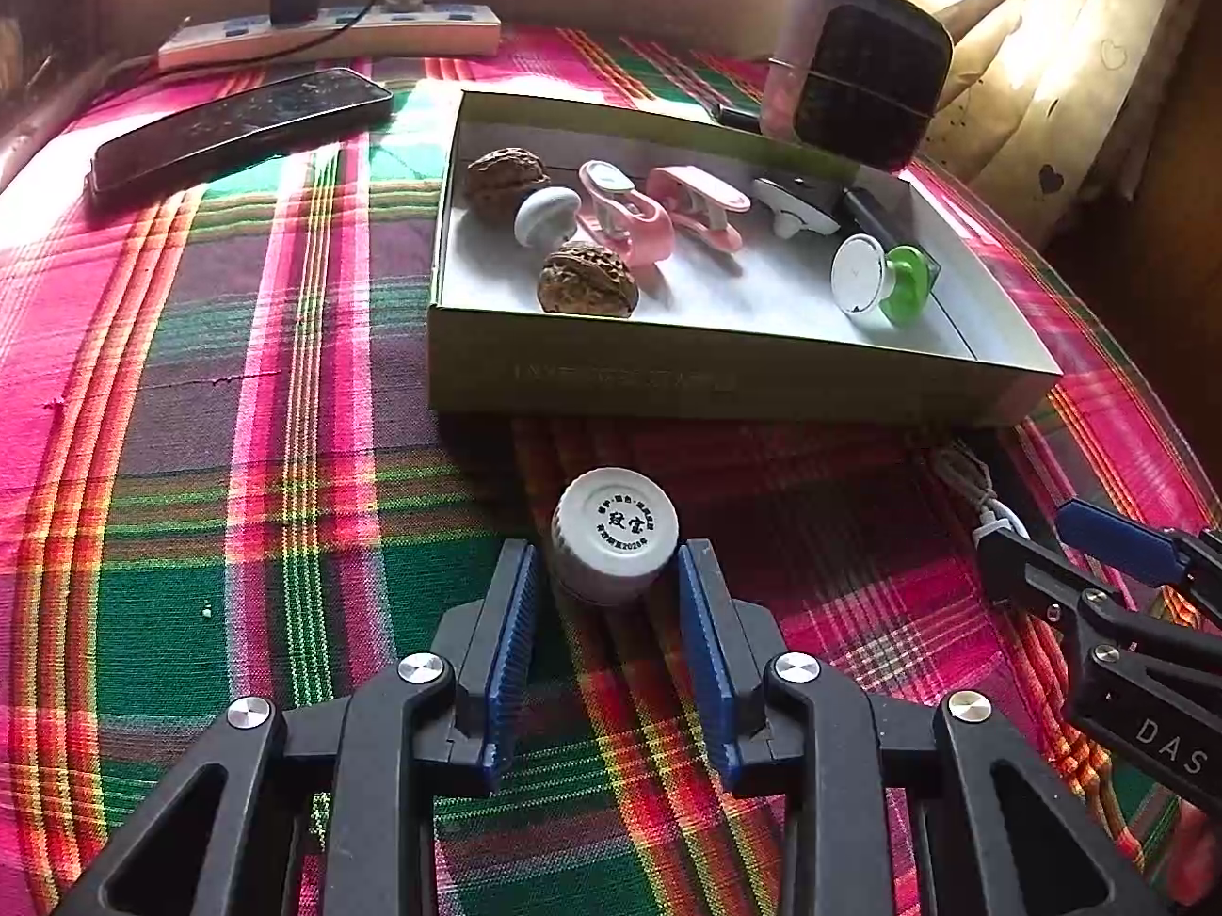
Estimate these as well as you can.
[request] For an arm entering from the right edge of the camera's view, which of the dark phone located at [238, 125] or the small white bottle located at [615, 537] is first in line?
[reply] the small white bottle
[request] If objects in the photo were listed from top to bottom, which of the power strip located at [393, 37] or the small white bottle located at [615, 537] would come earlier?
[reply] the power strip
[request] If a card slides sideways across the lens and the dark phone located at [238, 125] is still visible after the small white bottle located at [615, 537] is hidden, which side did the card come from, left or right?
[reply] right
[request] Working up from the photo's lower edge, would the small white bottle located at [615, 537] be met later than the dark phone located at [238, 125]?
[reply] no
